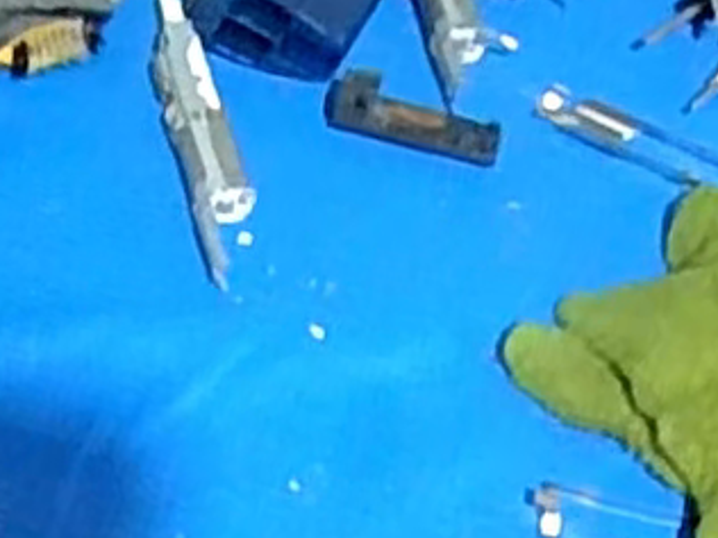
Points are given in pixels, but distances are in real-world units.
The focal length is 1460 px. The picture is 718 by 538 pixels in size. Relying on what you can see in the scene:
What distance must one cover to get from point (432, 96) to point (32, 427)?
0.196 metres

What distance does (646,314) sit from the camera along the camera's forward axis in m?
0.457

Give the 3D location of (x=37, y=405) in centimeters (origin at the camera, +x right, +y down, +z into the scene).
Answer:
(-9.4, 4.0, 42.3)

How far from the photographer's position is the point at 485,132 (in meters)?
0.507

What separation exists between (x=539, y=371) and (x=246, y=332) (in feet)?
0.295

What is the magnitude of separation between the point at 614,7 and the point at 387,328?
181 mm

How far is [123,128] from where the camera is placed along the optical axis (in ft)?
1.622

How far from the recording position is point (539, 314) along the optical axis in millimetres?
467

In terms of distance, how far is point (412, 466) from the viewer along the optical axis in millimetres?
430

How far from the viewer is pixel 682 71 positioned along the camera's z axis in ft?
1.794

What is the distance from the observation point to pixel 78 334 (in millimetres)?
442

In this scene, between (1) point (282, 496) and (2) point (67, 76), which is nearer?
(1) point (282, 496)

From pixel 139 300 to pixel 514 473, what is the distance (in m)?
0.125

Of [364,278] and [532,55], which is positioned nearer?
[364,278]

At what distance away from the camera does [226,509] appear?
1.345 feet

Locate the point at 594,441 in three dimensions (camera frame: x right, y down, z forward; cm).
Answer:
(6.9, 5.1, 44.0)

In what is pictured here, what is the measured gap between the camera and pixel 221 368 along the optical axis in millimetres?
439

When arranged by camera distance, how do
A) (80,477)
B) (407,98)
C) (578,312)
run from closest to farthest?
(80,477) < (578,312) < (407,98)

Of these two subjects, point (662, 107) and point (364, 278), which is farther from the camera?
point (662, 107)

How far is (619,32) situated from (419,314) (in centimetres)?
16.0

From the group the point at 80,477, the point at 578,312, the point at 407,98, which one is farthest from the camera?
the point at 407,98

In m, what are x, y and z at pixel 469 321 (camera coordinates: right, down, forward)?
(0.034, 0.016, 0.465)

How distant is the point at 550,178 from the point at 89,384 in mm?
178
